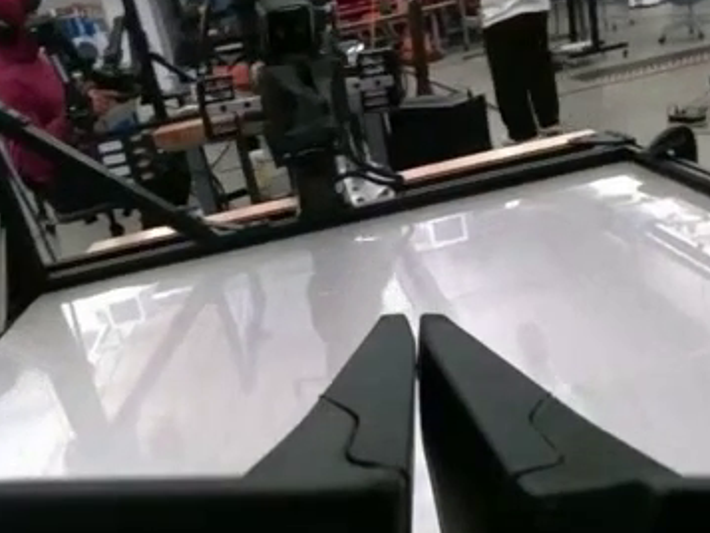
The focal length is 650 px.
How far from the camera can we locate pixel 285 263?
67.5 cm

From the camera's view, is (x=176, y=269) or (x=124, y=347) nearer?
(x=124, y=347)

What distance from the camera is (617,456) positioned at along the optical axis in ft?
0.203

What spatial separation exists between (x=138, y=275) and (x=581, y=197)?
0.491m

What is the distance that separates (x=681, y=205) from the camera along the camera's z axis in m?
0.600

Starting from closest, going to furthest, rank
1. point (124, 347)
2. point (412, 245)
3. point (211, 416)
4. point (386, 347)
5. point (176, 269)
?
point (386, 347), point (211, 416), point (124, 347), point (412, 245), point (176, 269)

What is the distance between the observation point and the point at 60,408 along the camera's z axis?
487 mm

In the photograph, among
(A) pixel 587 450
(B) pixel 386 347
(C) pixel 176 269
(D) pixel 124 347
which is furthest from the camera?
(C) pixel 176 269

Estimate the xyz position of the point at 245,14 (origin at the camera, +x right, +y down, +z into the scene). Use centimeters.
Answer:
(-10.3, -23.7, 59.6)

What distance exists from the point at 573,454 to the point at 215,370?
453 millimetres

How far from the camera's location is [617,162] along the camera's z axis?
2.481 feet

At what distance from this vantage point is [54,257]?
31.64 inches

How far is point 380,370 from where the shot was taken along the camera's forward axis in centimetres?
8.3

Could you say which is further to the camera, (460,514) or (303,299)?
(303,299)

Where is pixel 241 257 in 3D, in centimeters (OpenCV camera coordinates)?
(-12.6, -1.1, 71.6)

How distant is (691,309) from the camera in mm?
437

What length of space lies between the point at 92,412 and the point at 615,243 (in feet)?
1.447

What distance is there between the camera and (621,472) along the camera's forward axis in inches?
2.26

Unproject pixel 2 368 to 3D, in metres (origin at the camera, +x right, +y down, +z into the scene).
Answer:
(-0.315, 0.091, 0.572)

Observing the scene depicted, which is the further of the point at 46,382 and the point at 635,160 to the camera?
the point at 635,160

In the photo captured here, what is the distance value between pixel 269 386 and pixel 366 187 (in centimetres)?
40.3

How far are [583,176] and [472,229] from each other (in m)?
0.179

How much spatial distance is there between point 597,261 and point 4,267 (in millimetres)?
615
